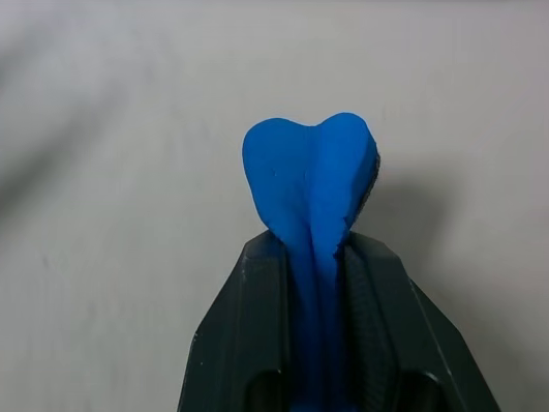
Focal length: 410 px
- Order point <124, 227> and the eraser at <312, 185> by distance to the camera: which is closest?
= eraser at <312, 185>
